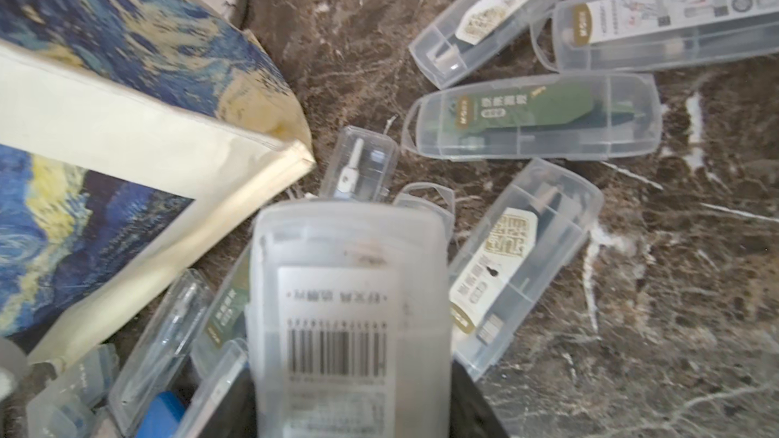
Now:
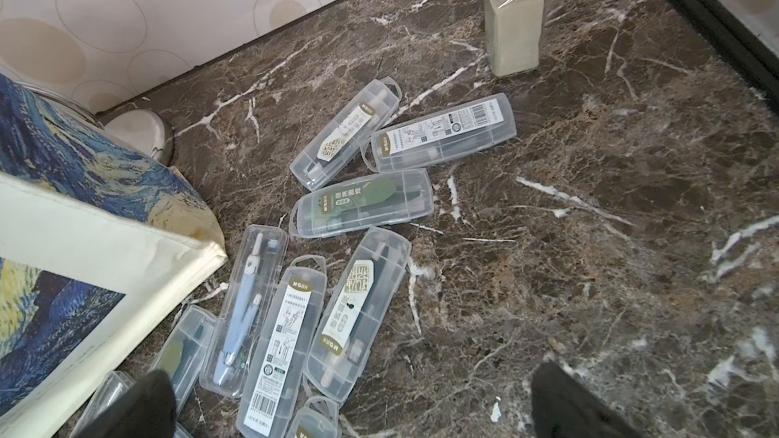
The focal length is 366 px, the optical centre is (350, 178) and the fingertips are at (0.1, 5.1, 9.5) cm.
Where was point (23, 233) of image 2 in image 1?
[48, 122]
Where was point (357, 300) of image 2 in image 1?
[504, 266]
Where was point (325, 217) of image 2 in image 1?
[459, 132]
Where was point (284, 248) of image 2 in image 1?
[393, 166]
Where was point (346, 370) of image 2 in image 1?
[473, 350]
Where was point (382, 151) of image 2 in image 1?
[574, 36]
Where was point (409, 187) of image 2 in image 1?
[614, 104]
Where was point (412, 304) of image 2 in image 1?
[587, 285]
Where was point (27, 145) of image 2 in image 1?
out of view
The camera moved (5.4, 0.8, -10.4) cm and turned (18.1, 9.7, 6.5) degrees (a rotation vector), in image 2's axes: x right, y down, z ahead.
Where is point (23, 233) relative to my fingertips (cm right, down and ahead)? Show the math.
Same point in image 1: (48, 122)
Lens distortion: small
Without the rotation = (48, 122) rotated by (-18.1, -9.7, -6.5) degrees = (-80, 285)
Shift in x = -80 − 23 = -103 px
Pixels from centre = -80 − 350 = -430 px
Depth = (focal length × move right − pixels from centre × move ahead) ÷ shift = (366 × 5.4 − (-430) × (-10.4)) ÷ (-103) = (1976.4 − 4472) ÷ (-103) = -2495.6 ÷ (-103) = 24.2 cm
Right of the camera ≈ -21.7 cm
Down from the camera ≈ 3.4 cm
From the fingertips = (right, down, depth) − fingertips = (-21.7, 3.4, 24.2) − (0.1, 5.1, 9.5) = (-21.8, -1.7, 14.7) cm
Is that point where the fingertips would close? no
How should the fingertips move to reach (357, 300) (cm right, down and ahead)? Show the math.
Same point in image 1: (504, 266)
Lens distortion: small
Without the rotation = (504, 266) rotated by (-18.1, -9.7, -6.5) degrees = (466, 376)
Shift in x = 466 − 357 = 109 px
Pixels from centre = 466 − 350 = 116 px
Depth = (focal length × move right − pixels from centre × move ahead) ÷ shift = (366 × 5.4 − 116 × (-10.4)) ÷ 109 = (1976.4 − (-1206.4)) ÷ 109 = 3182.8 ÷ 109 = 29.2 cm
Right of the camera ≈ 0.5 cm
Down from the camera ≈ 9.2 cm
From the fingertips = (right, down, depth) − fingertips = (0.5, 9.2, 29.2) − (0.1, 5.1, 9.5) = (0.4, 4.1, 19.7) cm
Is that point where the fingertips would close? no
